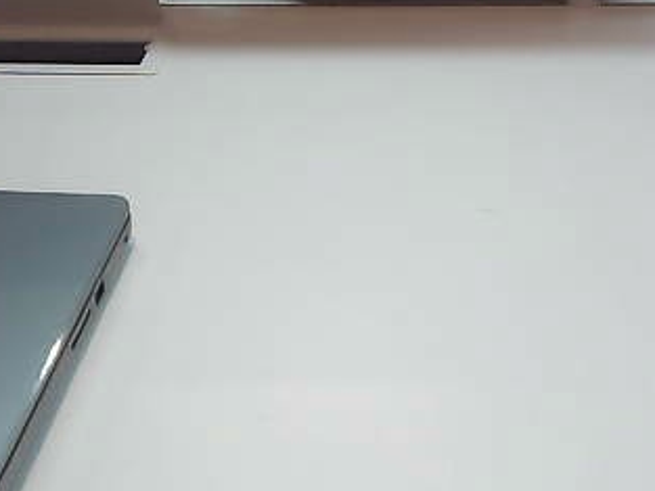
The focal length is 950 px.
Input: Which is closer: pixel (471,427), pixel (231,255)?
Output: Pixel (471,427)
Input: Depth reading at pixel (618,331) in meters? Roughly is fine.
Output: 0.38 metres
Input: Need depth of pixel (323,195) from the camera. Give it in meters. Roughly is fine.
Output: 0.48 metres
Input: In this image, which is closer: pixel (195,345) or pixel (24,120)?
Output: Pixel (195,345)
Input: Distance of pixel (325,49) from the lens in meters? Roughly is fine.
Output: 0.67 metres
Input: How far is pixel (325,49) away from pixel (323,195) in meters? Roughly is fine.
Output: 0.22 metres
